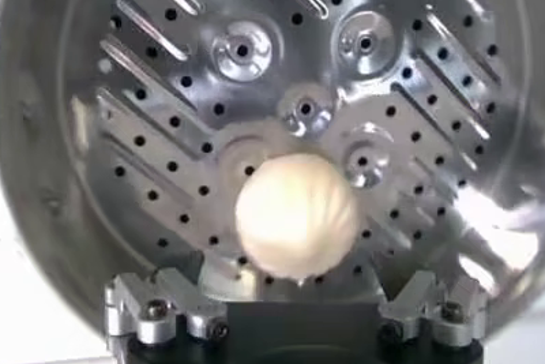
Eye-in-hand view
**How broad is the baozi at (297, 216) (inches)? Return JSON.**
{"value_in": 2.9}

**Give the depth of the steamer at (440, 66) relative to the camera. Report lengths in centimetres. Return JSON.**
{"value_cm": 26.9}

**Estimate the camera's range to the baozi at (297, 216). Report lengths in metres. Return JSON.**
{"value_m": 0.249}

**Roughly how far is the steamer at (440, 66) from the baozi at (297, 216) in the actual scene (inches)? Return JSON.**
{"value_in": 5.0}

